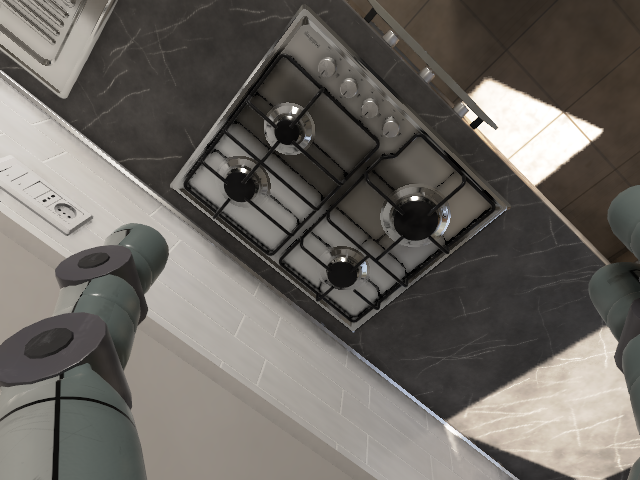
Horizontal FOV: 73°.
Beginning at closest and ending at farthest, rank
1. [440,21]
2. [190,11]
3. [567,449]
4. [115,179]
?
[190,11] < [115,179] < [567,449] < [440,21]

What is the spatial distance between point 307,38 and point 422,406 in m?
0.987

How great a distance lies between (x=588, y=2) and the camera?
4.908 feet

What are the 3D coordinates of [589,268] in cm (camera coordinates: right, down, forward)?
(60.4, 6.4, 97.6)

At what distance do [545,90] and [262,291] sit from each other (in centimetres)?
132.9

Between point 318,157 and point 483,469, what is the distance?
3.264ft

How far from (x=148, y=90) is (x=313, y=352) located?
27.56 inches

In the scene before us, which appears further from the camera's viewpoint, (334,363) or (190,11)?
(334,363)

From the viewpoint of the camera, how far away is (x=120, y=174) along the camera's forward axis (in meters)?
1.010

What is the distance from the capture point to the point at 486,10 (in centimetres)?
154.6

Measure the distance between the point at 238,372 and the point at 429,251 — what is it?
0.498m

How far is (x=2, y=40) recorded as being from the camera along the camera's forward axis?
3.005 ft

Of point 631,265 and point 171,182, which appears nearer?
point 631,265

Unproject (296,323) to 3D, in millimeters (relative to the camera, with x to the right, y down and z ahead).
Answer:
(-59, 209, 1091)

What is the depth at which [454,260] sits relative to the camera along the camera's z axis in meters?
1.011

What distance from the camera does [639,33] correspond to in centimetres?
151.7

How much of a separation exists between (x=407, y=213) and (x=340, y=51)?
0.355m

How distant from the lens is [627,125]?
165.5 centimetres

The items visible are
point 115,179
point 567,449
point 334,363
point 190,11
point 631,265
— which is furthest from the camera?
point 567,449

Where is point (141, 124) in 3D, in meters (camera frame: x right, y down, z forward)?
(-0.395, -0.255, 0.962)

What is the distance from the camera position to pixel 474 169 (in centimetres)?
90.9

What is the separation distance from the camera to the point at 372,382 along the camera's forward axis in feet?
3.759
